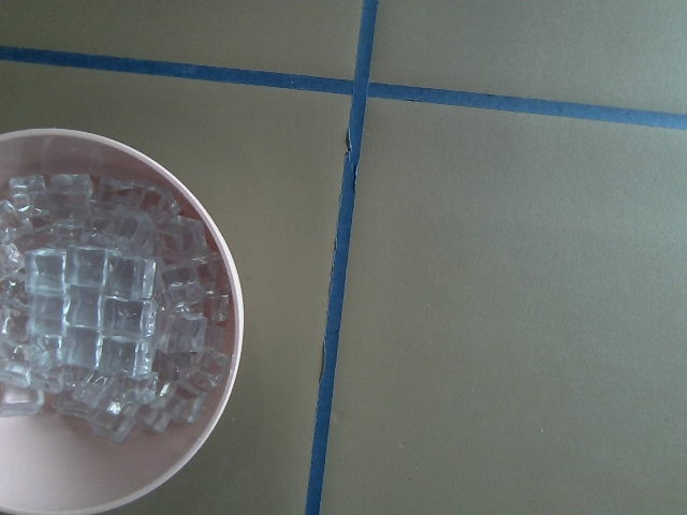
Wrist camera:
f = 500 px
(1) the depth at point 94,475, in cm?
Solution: 29.2 cm from the camera.
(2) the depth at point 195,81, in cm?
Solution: 34.8 cm from the camera.
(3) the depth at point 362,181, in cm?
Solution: 34.7 cm from the camera.
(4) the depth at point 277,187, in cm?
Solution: 34.8 cm from the camera.
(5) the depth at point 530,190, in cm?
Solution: 34.4 cm from the camera.
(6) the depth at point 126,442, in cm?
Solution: 30.9 cm from the camera.
